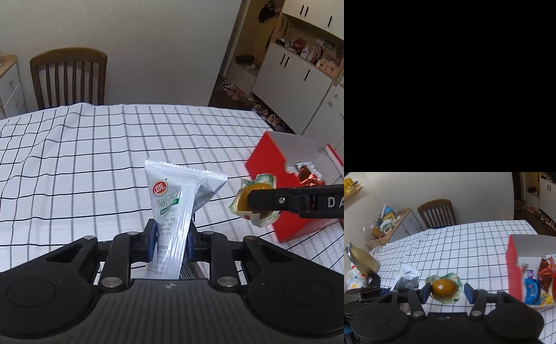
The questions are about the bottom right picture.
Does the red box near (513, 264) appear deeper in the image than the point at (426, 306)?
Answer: No
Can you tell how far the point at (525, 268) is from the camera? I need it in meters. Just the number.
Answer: 0.259
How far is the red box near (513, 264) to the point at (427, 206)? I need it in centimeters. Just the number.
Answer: 109.8
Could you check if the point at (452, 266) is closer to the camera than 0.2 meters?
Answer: No
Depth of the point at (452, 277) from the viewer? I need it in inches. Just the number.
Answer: 6.0
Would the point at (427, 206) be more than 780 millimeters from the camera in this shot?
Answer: Yes
